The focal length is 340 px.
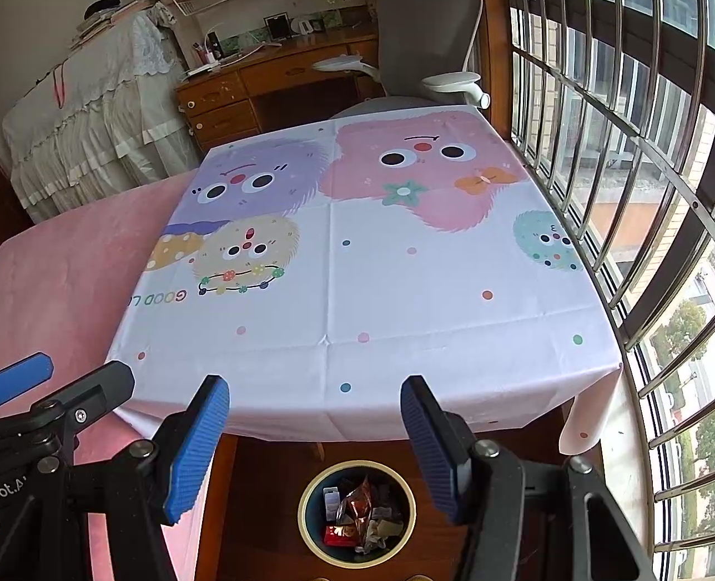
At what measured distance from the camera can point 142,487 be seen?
6.4 centimetres

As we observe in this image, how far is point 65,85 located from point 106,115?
521mm

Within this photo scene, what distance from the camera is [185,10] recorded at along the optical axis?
4.194ft

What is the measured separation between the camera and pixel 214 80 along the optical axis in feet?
4.567

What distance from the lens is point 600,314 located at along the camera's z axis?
34.9cm

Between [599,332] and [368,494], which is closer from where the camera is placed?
[599,332]

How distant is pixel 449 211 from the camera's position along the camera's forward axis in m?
0.500

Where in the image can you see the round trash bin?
[308, 495]

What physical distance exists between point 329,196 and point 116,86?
5.916ft

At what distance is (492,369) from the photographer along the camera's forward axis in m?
0.340

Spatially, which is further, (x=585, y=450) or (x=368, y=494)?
(x=368, y=494)

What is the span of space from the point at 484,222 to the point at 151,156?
195.6 cm

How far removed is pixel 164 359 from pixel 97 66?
208.7 cm

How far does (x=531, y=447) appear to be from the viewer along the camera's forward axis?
2.746ft

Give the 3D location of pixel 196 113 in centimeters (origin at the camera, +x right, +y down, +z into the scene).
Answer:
(-85.0, -97.4, 153.1)

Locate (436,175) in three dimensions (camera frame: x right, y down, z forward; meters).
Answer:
(0.141, -0.197, 0.562)

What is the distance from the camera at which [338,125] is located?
0.757m

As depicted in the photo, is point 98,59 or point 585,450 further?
point 98,59
